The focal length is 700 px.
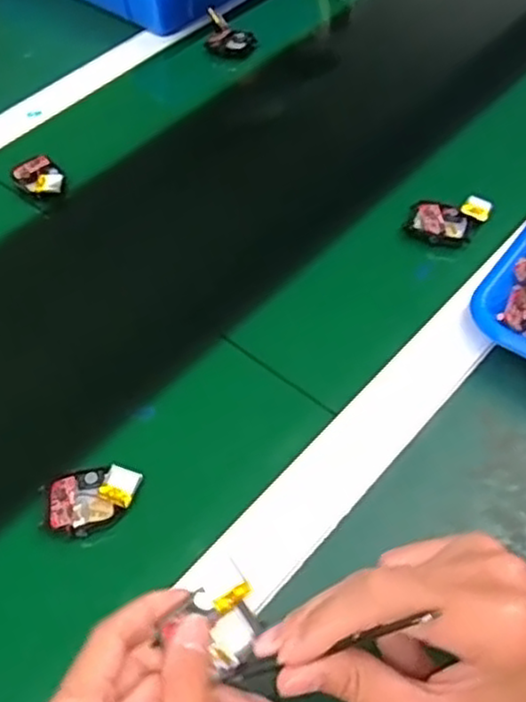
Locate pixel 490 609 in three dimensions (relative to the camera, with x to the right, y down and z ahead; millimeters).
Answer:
(80, 92, 264)

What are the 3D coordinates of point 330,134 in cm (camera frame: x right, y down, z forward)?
(14.4, -46.5, 150.1)

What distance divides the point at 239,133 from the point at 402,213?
1105mm

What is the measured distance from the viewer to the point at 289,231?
1620 mm

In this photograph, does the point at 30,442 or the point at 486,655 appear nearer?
the point at 486,655

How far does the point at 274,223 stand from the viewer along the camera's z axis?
1621mm

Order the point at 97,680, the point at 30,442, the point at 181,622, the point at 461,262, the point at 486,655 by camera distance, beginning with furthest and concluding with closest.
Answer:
the point at 30,442
the point at 461,262
the point at 181,622
the point at 97,680
the point at 486,655

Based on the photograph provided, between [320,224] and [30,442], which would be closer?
[30,442]

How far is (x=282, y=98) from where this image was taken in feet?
4.926

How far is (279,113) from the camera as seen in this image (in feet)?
4.967

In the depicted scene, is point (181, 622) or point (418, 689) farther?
point (181, 622)

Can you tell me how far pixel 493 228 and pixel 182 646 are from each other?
0.363 meters

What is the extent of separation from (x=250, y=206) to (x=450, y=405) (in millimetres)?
1262

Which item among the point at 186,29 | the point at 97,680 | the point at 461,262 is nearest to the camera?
the point at 97,680

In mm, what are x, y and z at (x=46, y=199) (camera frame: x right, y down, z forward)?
(-181, -126, 564)

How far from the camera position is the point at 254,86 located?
150.3cm

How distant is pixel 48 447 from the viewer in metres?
0.888

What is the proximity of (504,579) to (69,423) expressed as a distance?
27.47 inches

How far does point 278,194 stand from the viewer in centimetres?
159.6

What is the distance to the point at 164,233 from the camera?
85.9 cm

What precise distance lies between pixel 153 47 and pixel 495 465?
1.775ft

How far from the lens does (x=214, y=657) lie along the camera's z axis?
33.3 cm
